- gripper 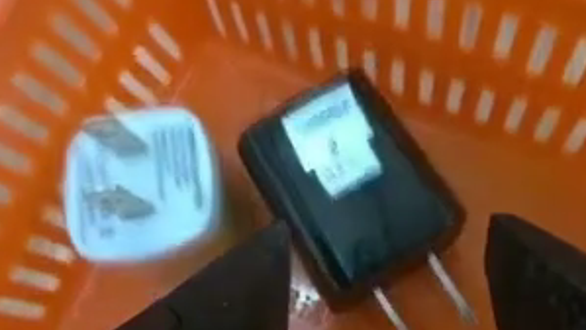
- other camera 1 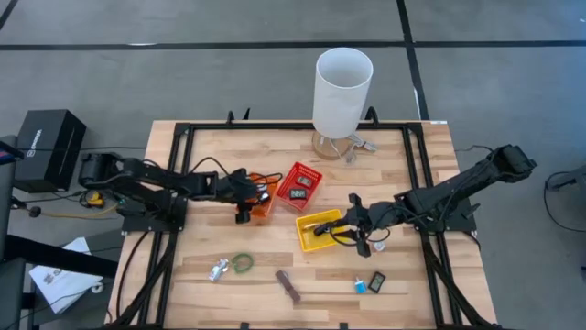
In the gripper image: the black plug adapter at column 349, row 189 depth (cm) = 13
